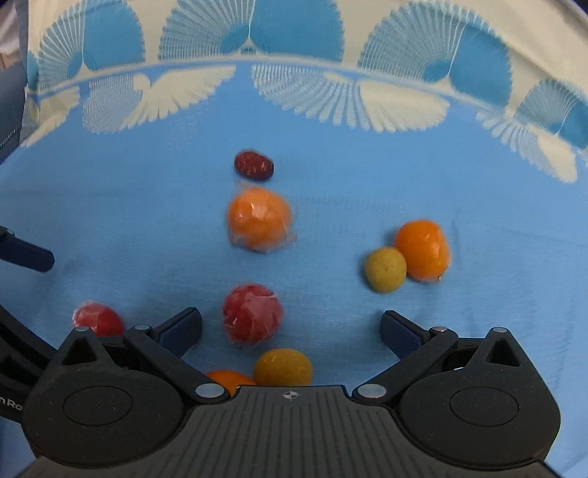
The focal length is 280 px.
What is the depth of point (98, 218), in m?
0.185
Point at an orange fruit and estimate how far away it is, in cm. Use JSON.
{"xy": [229, 381], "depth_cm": 10.5}
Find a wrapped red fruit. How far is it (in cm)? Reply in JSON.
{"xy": [253, 313], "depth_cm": 12.5}
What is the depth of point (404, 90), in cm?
31.2
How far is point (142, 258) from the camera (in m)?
0.164
